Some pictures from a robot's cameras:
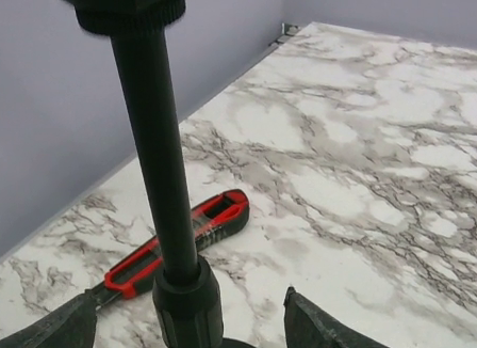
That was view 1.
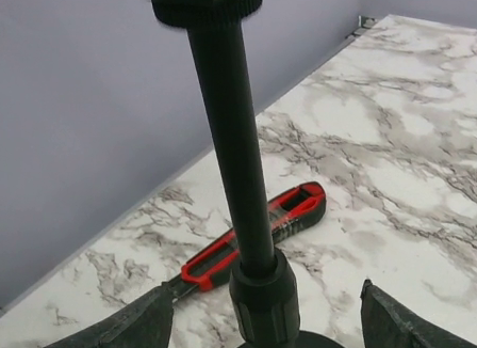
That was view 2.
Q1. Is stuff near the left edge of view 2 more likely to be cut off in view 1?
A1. Yes.

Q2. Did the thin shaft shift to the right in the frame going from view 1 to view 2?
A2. Yes.

